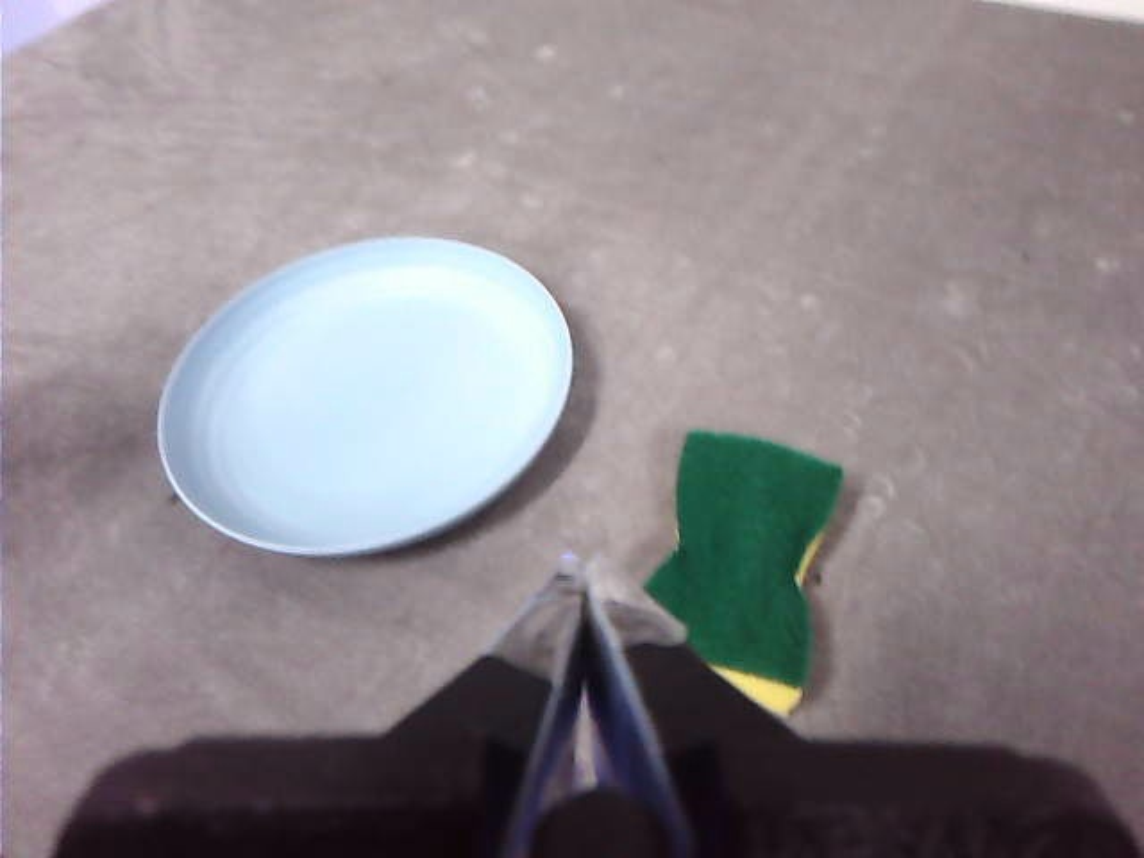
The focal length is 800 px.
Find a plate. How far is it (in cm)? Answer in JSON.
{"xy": [370, 392], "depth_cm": 41.3}
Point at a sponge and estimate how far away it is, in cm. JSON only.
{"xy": [757, 499], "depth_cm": 32.0}
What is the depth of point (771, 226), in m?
0.472
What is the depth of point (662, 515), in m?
0.362
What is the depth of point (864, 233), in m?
0.461
